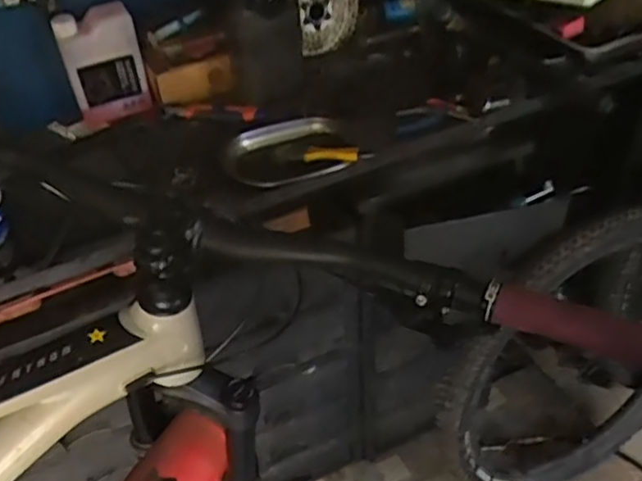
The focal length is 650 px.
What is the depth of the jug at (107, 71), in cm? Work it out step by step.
Edges: (89, 8), (126, 116)
Actual span ≈ 19.3 cm
Span in pixels = √((126 - 89)² + (116 - 8)²) = 114 px
Distance from the camera = focal length · actual span / span in pixels = 650 · 19.3 / 114 = 110.0 cm
